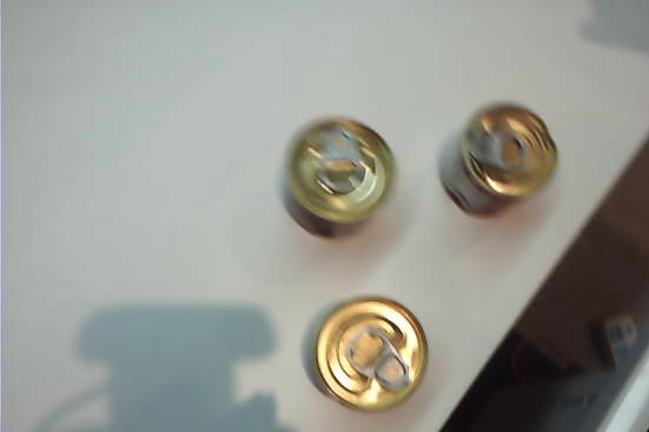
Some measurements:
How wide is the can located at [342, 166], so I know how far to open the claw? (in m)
~0.052 m
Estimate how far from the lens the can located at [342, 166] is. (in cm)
~25.9 cm
